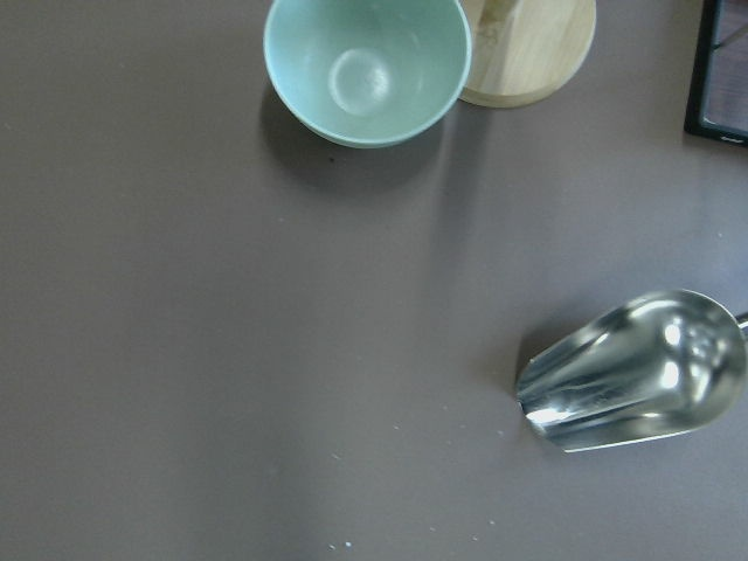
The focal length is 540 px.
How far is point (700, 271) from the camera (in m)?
0.410
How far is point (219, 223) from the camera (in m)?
0.391
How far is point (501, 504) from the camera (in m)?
0.386
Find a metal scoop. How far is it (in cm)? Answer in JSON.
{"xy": [656, 368], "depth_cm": 37.1}
